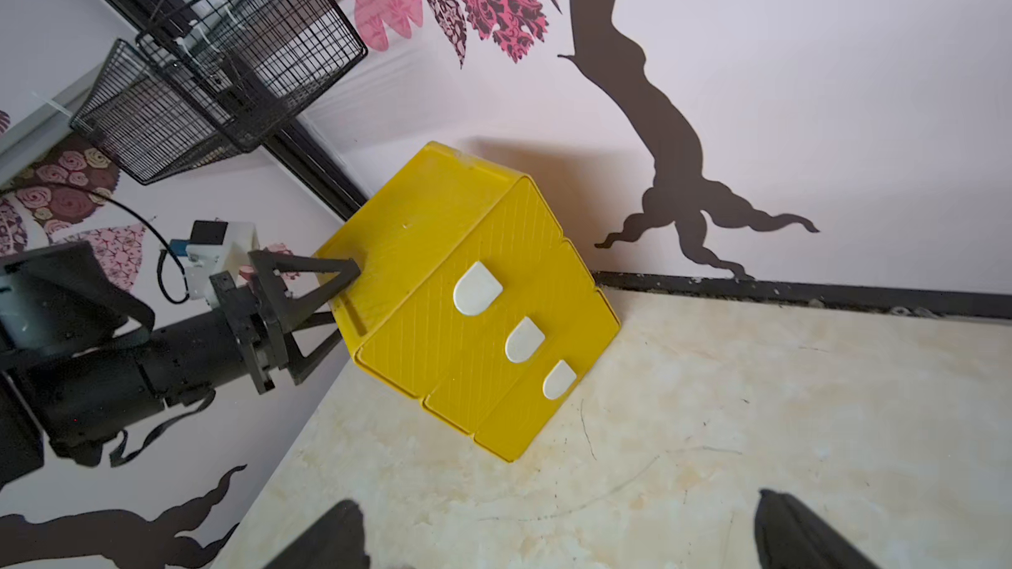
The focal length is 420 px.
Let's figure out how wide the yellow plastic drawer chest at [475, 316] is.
For the yellow plastic drawer chest at [475, 316], the width is 18.3 centimetres.
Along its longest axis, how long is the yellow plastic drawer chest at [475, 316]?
The physical length of the yellow plastic drawer chest at [475, 316] comes to roughly 28.9 centimetres.
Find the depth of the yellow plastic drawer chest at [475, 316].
The image puts the yellow plastic drawer chest at [475, 316] at a depth of 35.1 centimetres.
